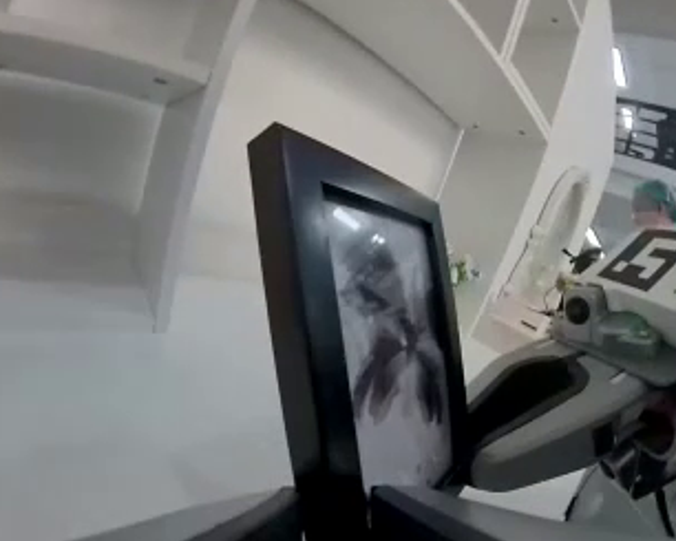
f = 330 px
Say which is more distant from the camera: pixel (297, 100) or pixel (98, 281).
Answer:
Pixel (297, 100)
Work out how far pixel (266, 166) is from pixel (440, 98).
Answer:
0.82 m
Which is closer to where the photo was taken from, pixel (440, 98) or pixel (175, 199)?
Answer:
Pixel (175, 199)
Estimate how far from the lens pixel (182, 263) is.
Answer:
0.56 m
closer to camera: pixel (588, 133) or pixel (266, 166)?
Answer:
Pixel (266, 166)
